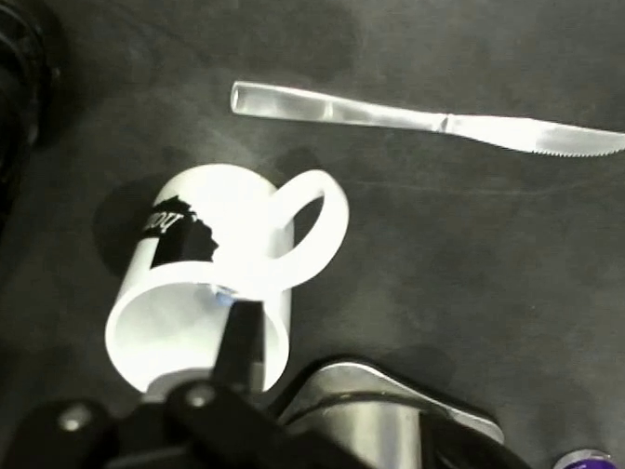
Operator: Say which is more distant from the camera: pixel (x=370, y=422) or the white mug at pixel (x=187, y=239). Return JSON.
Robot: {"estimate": "pixel (x=370, y=422)"}
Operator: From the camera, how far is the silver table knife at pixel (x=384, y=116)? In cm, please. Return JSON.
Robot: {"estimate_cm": 36.9}
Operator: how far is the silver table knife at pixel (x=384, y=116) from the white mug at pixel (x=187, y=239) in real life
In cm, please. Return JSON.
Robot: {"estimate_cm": 12.8}
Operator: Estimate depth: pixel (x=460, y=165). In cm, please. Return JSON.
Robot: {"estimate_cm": 38.4}
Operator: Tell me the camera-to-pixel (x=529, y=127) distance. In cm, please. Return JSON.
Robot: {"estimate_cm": 37.0}
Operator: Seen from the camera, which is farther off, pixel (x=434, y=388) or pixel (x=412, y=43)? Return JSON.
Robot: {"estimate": "pixel (x=434, y=388)"}
